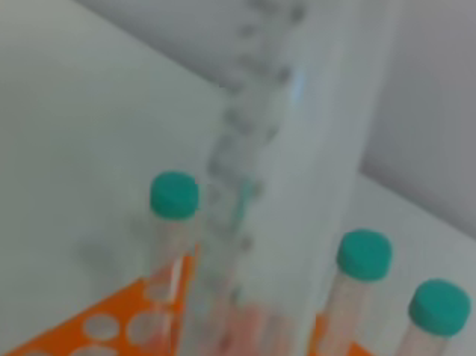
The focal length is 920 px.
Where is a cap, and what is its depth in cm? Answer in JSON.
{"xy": [440, 305], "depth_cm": 36.7}
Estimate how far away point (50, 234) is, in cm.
52.8
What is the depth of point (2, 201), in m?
0.55
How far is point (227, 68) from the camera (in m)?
0.67
